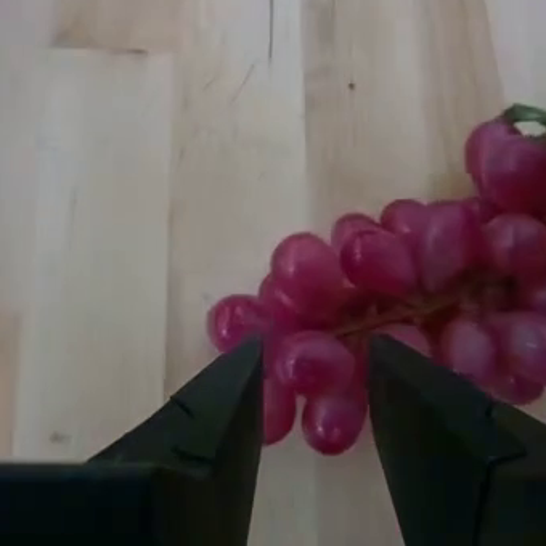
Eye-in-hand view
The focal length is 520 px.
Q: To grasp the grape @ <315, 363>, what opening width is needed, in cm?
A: 1.9
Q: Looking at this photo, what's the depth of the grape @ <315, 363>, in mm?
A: 122
